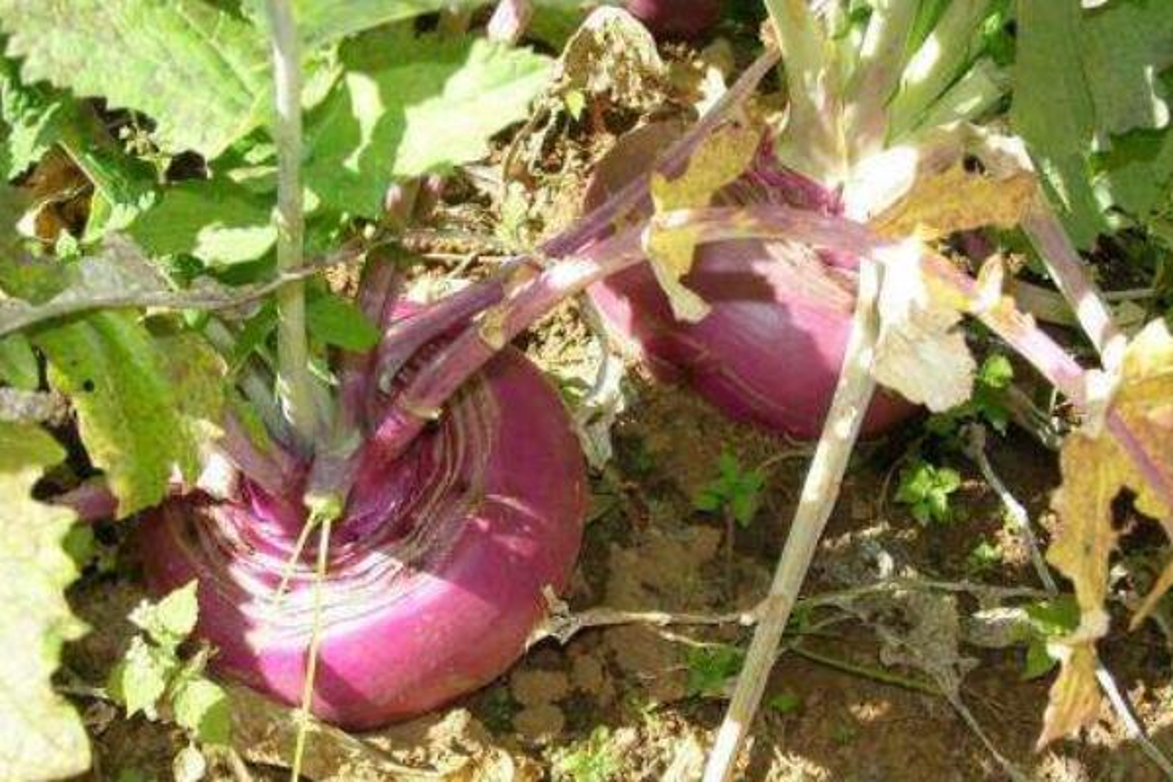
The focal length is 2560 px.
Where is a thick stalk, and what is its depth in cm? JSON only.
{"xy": [1076, 282], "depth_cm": 78.3}
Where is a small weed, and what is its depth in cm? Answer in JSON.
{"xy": [732, 491], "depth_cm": 90.3}
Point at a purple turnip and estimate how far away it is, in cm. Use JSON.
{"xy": [395, 562], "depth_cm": 79.7}
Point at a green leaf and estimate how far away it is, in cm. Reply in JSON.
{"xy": [413, 112], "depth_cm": 66.2}
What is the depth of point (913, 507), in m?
0.92
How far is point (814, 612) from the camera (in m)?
0.90
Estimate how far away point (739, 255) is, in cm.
87.3
